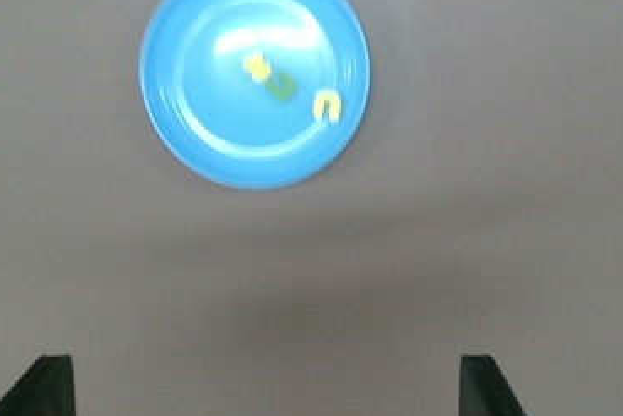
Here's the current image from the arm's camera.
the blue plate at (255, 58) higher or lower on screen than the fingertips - Higher
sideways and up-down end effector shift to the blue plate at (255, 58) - Left: 0.04 m, up: 0.08 m
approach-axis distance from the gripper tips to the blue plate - 0.42 m
